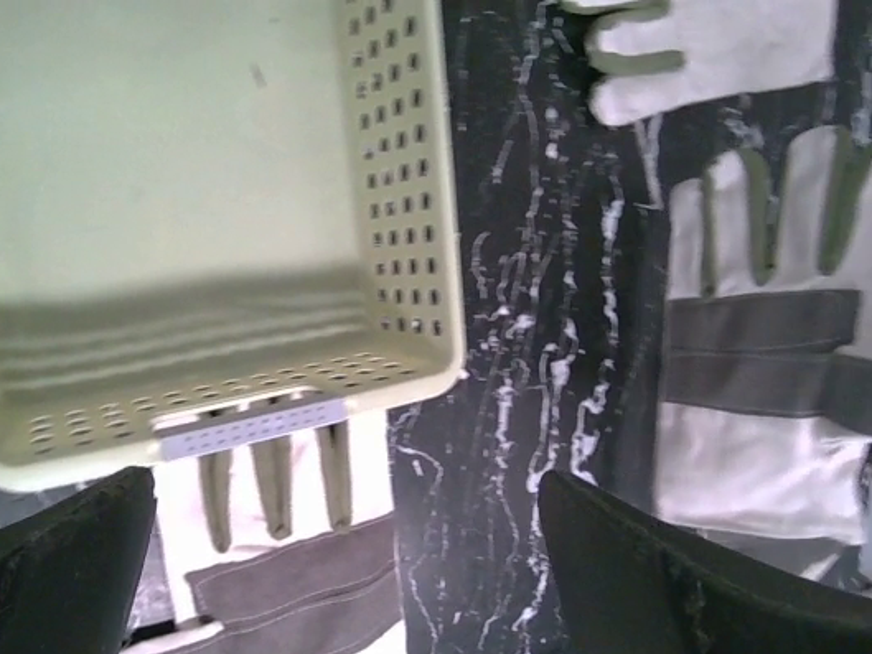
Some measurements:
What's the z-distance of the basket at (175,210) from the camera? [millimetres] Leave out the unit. 316
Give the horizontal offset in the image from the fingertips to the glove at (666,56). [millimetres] right by 210
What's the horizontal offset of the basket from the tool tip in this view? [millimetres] left by 86
